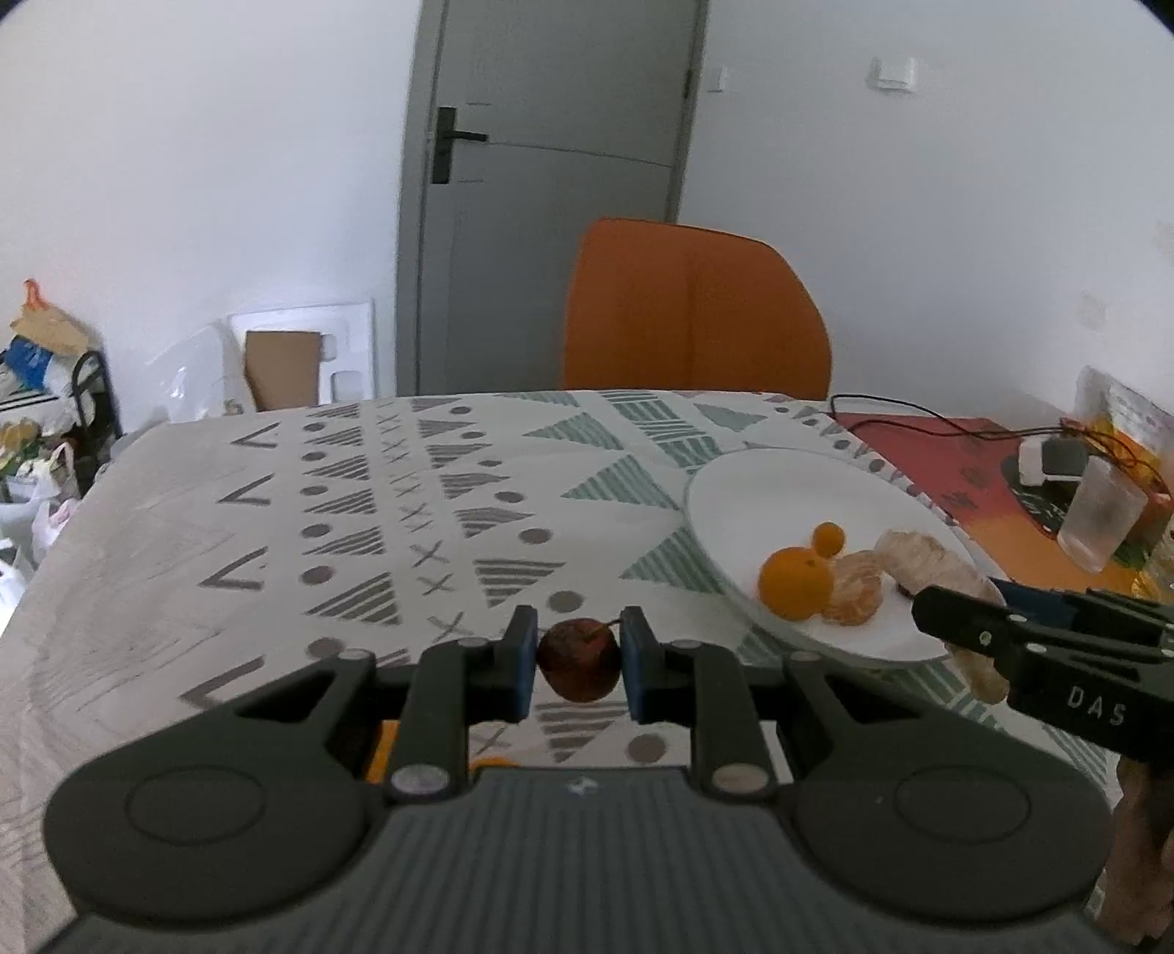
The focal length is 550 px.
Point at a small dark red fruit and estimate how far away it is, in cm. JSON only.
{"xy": [578, 659], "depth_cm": 12.9}
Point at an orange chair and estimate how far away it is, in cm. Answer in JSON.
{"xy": [698, 309], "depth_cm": 81.4}
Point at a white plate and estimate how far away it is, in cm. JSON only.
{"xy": [778, 478], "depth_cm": 37.5}
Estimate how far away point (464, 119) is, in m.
1.27
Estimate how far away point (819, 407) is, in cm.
61.6
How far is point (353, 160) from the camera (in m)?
1.23
